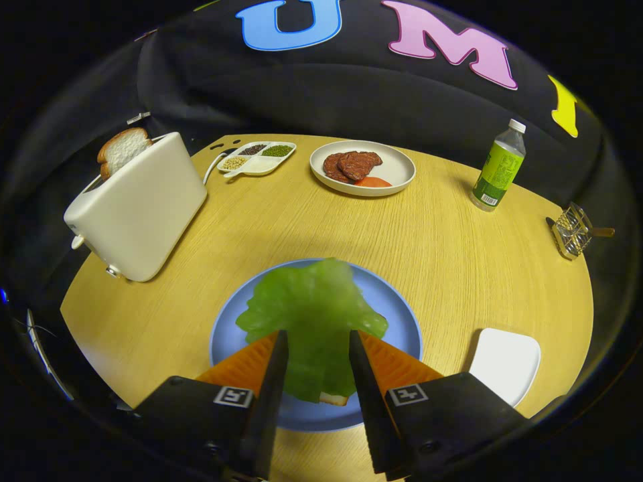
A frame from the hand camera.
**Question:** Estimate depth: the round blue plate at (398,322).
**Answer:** 19.5 cm from the camera.

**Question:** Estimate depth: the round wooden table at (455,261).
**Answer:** 26.0 cm from the camera.

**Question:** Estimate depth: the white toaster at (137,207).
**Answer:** 20.0 cm from the camera.

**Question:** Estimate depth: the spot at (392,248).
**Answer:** 28.0 cm from the camera.

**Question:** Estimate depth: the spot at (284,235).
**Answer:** 30.2 cm from the camera.

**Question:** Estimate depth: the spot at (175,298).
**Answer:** 23.3 cm from the camera.

